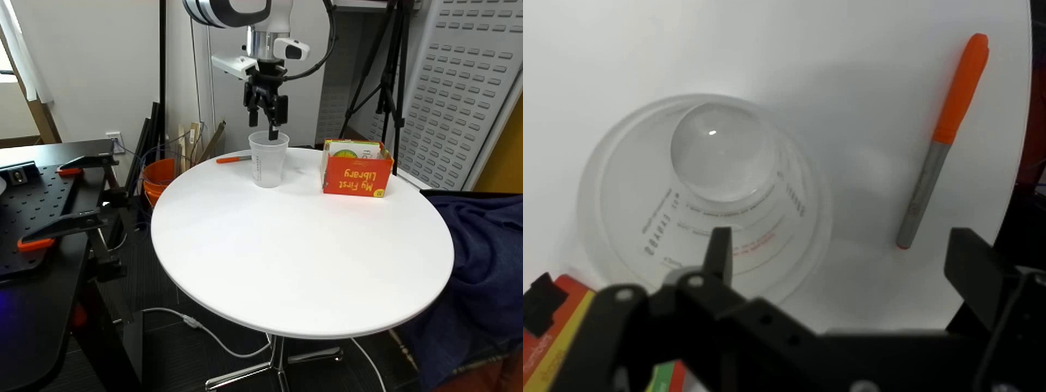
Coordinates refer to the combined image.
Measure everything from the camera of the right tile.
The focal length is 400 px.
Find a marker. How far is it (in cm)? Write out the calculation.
Pixel: (937, 149)
Endpoints: (898, 246), (983, 34)
Size in the image = √((983 - 898)² + (246 - 34)²) = 228 px
Physical size ≈ 14.1 cm
Depth = focal length · physical size / size in the image = 400 · 14.1 / 228 = 24.7 cm
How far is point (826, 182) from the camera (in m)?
0.26
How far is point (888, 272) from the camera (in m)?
0.29
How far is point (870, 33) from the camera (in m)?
0.23
